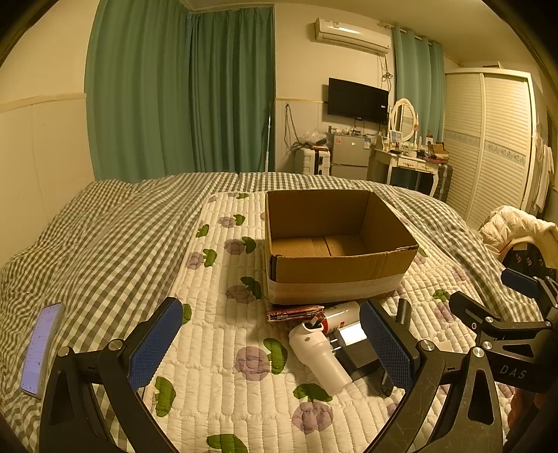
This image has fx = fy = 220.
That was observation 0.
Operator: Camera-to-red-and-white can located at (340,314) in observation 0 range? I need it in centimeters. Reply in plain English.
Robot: The red-and-white can located at (340,314) in observation 0 sits about 27.7 centimeters away.
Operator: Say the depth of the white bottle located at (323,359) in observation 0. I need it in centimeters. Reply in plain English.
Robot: It's 21.0 centimeters away.
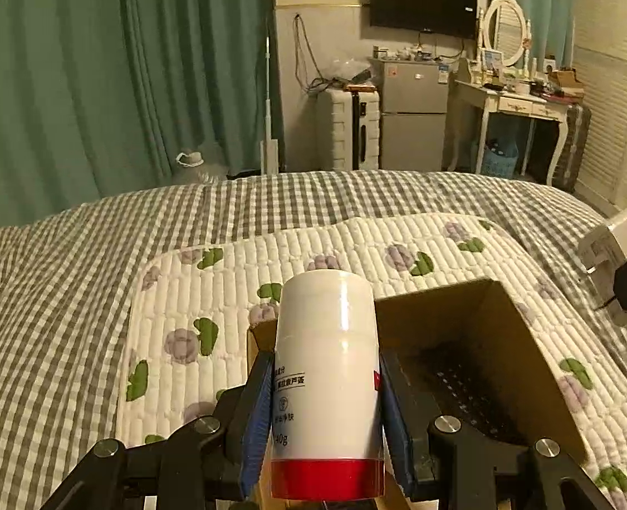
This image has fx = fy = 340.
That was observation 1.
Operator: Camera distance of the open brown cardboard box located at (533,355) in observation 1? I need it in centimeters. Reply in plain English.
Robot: Depth: 22.1 centimeters.
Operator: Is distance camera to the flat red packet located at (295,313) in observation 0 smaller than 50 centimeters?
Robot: yes
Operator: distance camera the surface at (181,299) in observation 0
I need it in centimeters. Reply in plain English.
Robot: Approximately 28.3 centimeters.
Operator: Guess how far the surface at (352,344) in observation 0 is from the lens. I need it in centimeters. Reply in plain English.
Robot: 23.0 centimeters, roughly.
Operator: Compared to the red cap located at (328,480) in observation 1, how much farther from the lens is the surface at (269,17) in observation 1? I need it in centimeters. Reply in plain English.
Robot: It's 163.9 centimeters farther away.
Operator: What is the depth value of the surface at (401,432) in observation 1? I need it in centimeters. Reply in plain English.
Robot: It's 7.6 centimeters away.
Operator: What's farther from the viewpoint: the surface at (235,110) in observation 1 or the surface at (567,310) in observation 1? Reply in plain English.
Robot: It's the surface at (235,110) in observation 1.
